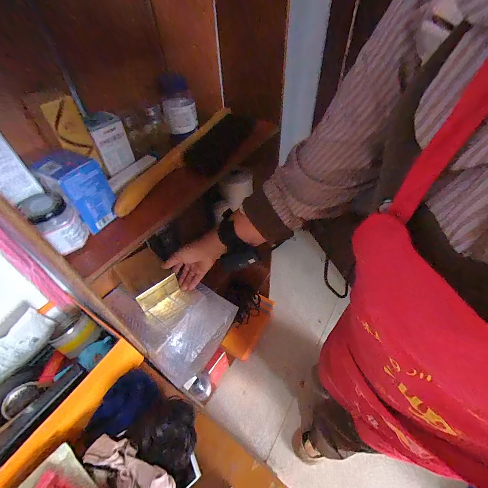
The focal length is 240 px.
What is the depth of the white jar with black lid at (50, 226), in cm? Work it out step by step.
Endpoints: (32, 195), (82, 247)
Actual span ≈ 9.4 cm
Span in the image = √((82 − 32)² + (247 − 195)²) = 72 px
Depth = focal length × actual span ÷ span in the image = 240 × 9.4 ÷ 72 = 31.3 cm
